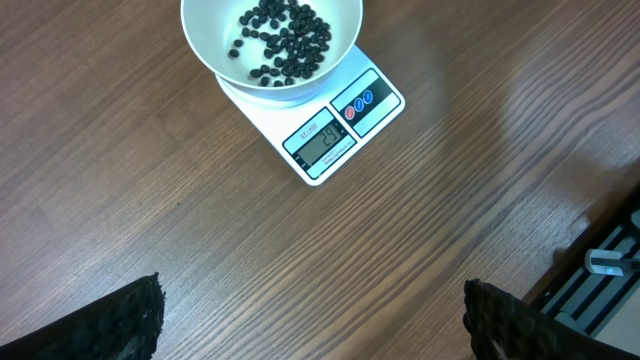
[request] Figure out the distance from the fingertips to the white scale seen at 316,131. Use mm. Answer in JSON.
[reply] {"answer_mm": 284}
